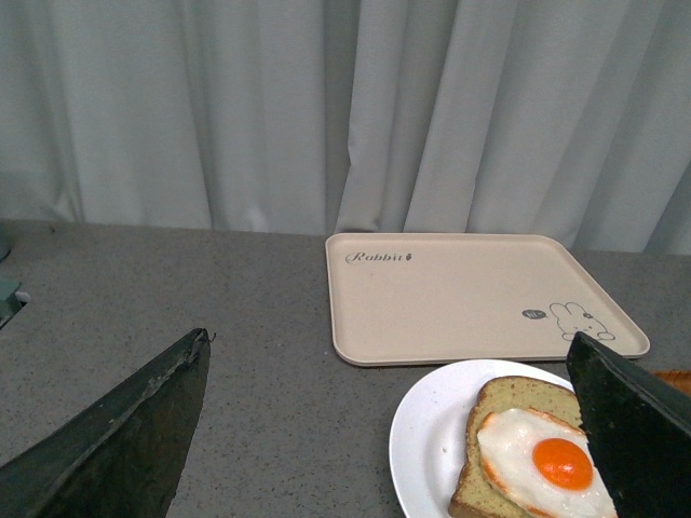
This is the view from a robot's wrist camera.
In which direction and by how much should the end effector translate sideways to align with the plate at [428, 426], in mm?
64 millimeters to the right.
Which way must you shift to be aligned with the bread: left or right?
Right.
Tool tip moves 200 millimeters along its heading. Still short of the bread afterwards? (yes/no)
No.
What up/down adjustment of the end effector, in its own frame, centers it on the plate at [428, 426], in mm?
243 millimeters down.
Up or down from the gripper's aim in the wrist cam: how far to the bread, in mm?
232 millimeters down.
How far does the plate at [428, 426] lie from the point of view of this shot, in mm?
379 millimeters.
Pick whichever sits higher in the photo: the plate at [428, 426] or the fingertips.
The fingertips.
